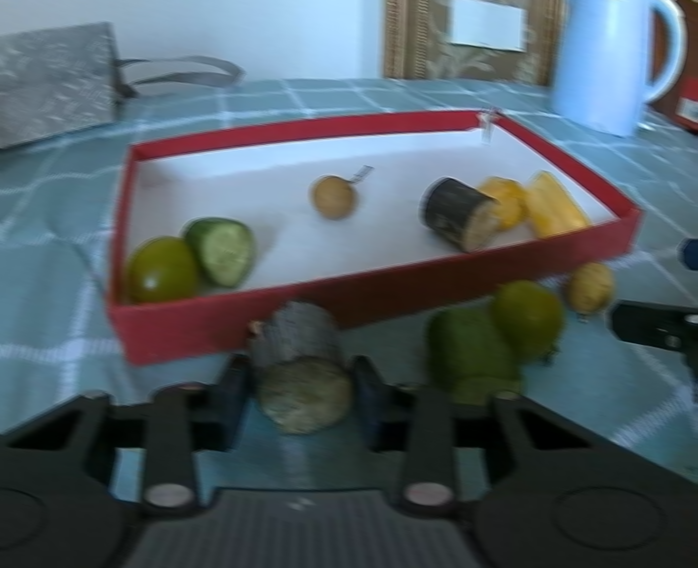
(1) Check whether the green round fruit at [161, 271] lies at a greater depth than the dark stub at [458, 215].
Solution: No
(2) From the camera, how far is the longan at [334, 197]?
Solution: ~10.1 in
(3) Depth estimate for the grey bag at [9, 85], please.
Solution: ~13.1 in
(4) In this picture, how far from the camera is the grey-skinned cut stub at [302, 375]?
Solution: ~5.2 in
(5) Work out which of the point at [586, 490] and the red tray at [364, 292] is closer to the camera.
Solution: The point at [586, 490]
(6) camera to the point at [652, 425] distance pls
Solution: ~6.2 in
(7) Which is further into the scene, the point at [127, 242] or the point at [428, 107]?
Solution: The point at [428, 107]
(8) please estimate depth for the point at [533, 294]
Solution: ~7.1 in
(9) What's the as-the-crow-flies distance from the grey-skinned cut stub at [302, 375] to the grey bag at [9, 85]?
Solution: ~18.2 in
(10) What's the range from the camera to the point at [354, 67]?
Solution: ~29.9 in
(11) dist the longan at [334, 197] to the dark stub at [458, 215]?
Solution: ~2.9 in
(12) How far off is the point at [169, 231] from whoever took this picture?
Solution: ~9.8 in
